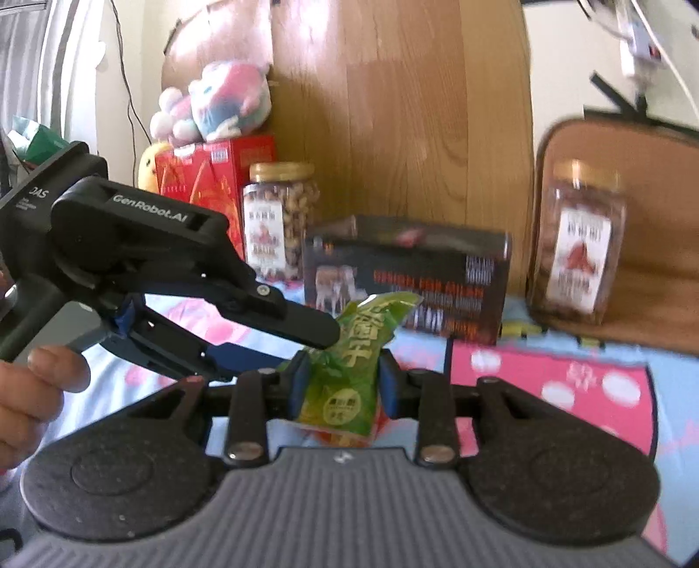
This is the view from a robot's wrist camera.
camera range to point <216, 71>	42.2 centimetres
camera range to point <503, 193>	38.2 centimetres
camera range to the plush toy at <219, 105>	40.5 centimetres
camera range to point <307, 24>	40.6 centimetres
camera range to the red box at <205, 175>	43.2 centimetres
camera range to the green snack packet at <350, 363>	12.9 centimetres
